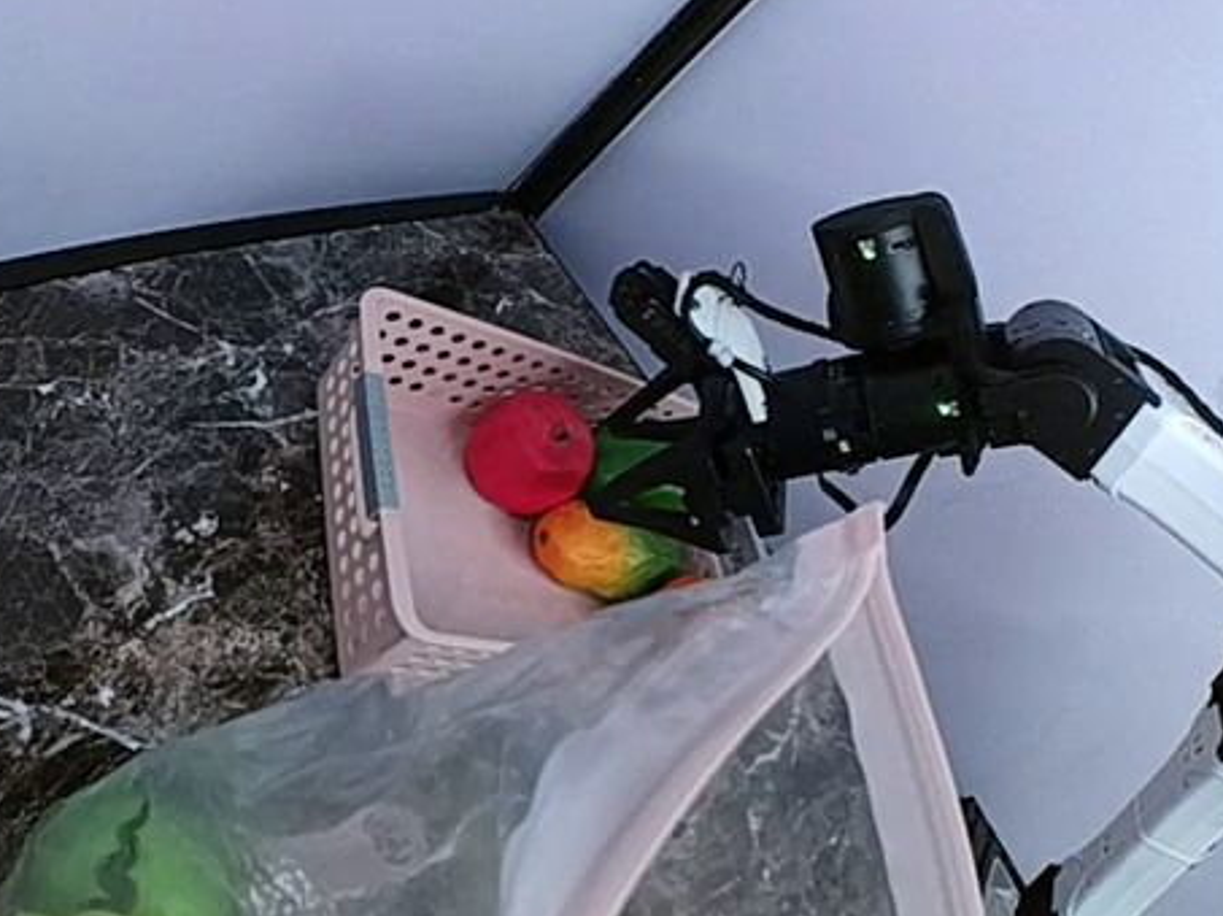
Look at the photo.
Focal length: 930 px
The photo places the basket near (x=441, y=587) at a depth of 20.6in.
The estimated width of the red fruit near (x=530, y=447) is 3.0in.
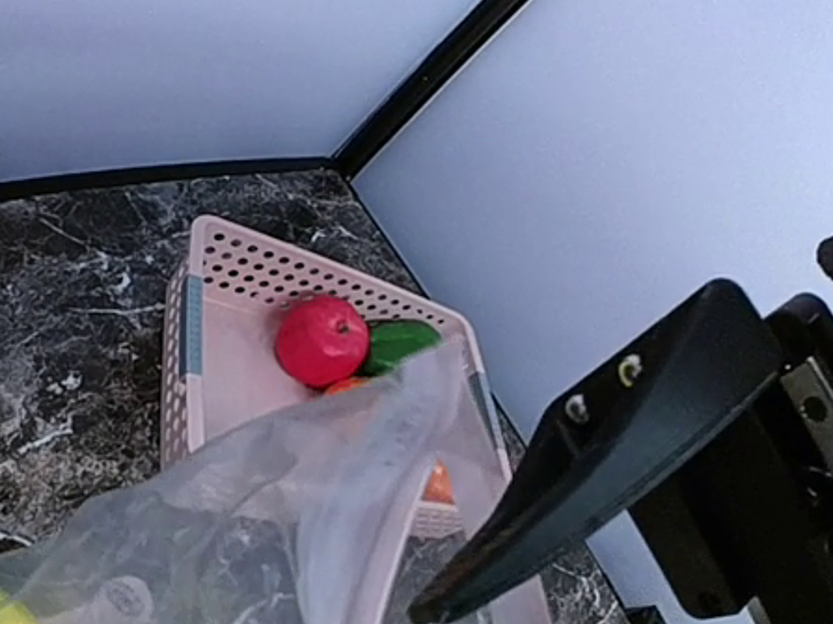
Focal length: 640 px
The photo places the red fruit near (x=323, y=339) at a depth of 20.2in.
